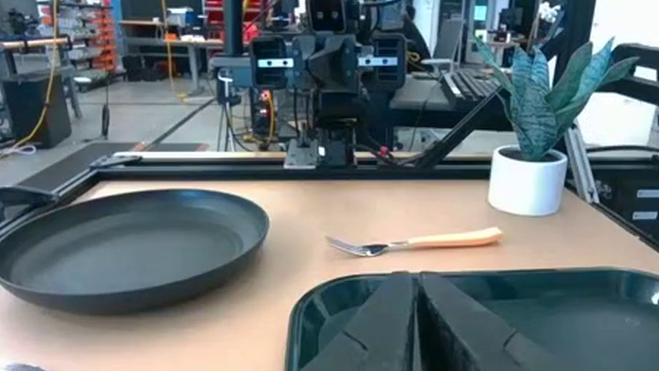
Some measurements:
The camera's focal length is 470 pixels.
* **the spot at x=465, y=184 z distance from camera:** 835 mm
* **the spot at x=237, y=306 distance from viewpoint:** 499 mm
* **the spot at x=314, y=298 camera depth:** 476 mm
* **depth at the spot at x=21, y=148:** 3794 mm
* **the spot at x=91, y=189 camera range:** 820 mm
